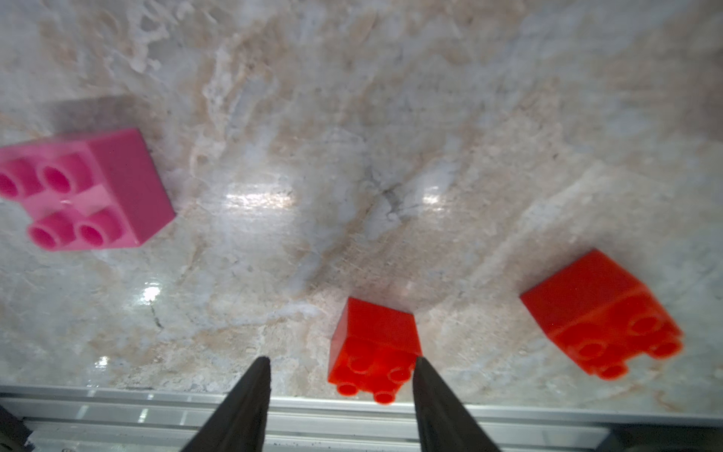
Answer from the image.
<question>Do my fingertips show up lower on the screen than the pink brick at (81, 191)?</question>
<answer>yes</answer>
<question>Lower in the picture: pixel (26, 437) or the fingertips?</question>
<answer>pixel (26, 437)</answer>
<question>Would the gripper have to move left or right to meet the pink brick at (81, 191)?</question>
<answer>left</answer>
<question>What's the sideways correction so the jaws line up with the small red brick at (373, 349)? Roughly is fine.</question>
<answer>right by 1 centimeter</answer>
